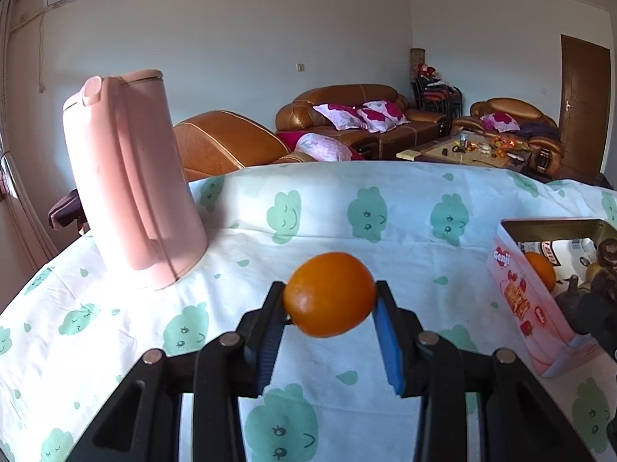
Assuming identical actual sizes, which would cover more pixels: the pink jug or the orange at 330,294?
The orange

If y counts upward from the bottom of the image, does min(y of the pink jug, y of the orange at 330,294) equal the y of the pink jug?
No

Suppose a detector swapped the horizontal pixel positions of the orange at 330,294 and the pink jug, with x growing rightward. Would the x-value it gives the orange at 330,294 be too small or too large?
Too small

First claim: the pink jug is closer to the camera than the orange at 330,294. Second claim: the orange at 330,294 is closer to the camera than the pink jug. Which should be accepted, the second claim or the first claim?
The second claim

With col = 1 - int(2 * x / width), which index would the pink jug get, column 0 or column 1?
Column 1

